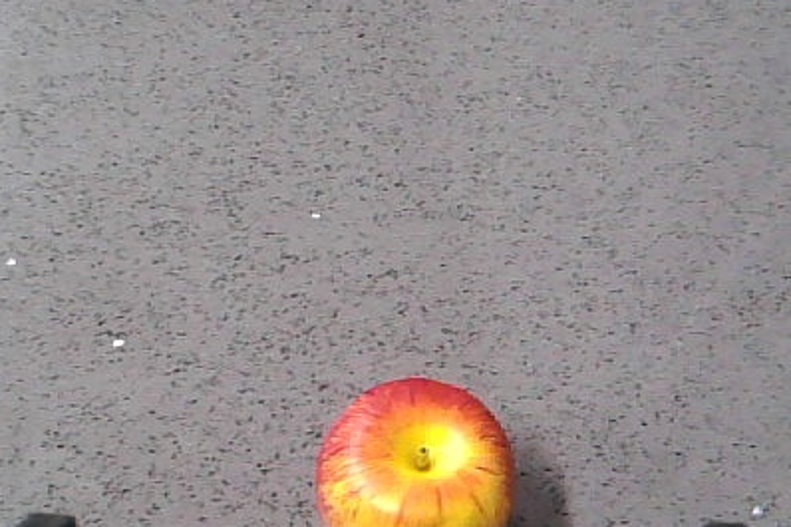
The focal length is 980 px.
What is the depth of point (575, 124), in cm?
51.6
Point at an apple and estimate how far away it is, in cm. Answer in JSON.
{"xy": [418, 482], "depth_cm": 33.6}
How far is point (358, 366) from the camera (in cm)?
43.3
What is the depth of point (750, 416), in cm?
43.0
